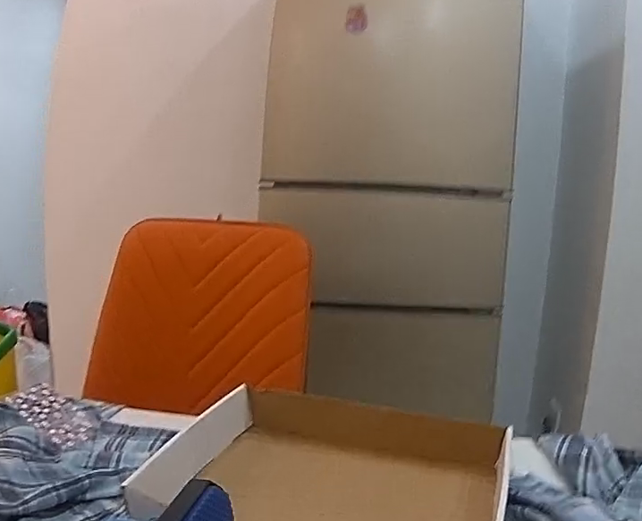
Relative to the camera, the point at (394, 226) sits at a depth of 109.5 cm.
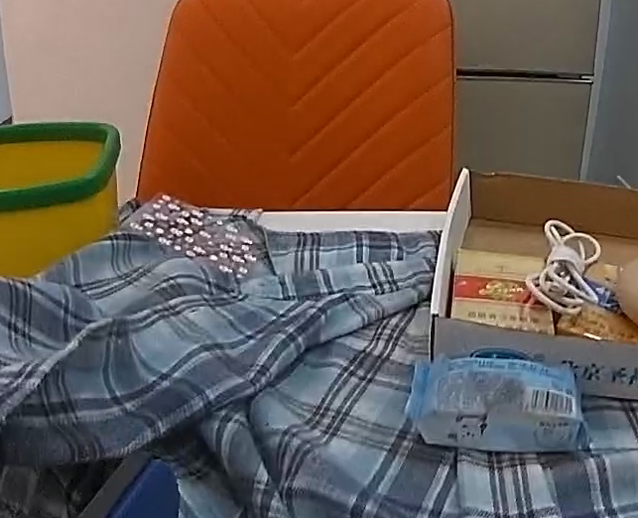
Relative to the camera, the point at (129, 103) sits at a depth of 159.3 cm.
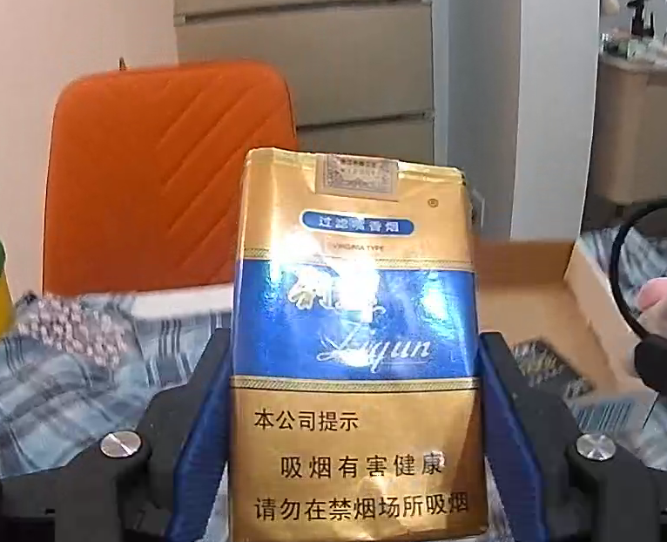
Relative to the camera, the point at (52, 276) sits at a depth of 68.0 cm.
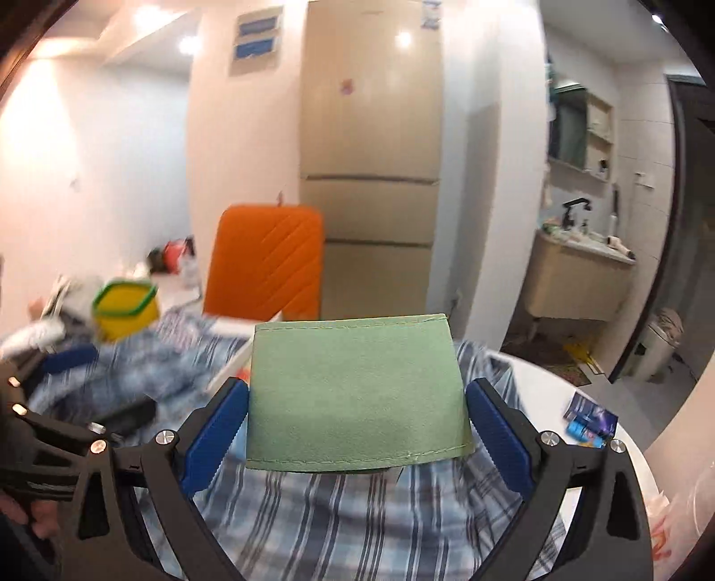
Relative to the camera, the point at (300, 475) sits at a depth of 23.9 cm.
